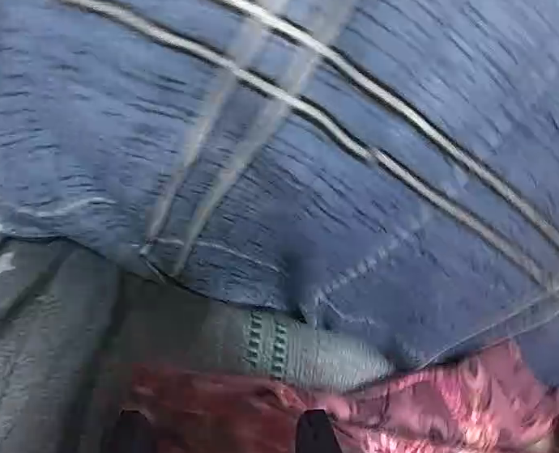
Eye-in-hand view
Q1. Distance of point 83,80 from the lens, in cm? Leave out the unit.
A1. 11.0

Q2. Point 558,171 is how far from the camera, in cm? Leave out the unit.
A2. 13.3

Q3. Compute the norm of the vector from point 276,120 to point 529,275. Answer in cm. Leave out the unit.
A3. 10.4

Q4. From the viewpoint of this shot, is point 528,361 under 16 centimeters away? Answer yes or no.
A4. no

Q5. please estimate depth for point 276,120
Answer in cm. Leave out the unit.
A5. 12.0

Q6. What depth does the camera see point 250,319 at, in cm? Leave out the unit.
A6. 18.4

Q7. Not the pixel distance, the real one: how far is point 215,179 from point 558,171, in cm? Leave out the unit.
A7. 10.2

